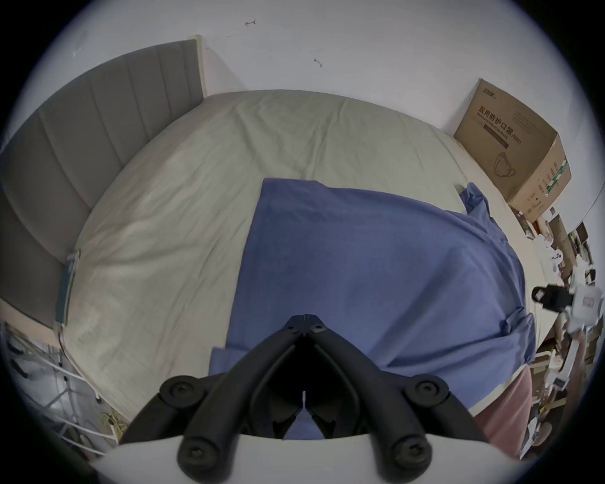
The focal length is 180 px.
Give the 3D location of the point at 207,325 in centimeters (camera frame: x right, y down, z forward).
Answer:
(-10.6, 9.1, 16.8)

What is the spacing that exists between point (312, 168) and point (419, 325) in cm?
31.1

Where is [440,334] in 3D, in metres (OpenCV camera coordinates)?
(0.192, 0.128, 0.179)

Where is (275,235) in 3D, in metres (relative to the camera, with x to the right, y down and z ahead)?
(-0.036, -0.010, 0.235)

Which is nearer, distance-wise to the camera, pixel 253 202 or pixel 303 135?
pixel 253 202

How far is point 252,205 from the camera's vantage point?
25.9 cm

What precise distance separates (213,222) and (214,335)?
6.05 inches

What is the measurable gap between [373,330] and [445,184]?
0.431 m

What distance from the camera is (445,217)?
0.931 feet

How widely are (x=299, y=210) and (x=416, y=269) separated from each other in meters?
0.196

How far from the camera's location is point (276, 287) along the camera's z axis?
0.660 ft

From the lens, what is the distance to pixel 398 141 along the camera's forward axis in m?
0.453

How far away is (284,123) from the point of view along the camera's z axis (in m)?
0.420

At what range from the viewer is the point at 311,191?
284mm

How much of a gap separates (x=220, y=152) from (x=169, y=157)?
144 millimetres

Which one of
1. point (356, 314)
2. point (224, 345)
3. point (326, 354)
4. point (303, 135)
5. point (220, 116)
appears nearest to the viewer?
point (326, 354)

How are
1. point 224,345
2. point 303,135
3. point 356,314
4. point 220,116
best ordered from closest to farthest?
1. point 224,345
2. point 356,314
3. point 303,135
4. point 220,116

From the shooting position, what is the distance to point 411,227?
0.881ft

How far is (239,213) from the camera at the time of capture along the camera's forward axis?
0.817 feet

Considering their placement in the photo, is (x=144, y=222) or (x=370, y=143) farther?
(x=370, y=143)

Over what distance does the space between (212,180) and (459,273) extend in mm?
465

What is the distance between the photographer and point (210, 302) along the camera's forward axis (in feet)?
0.597

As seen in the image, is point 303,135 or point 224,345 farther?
point 303,135
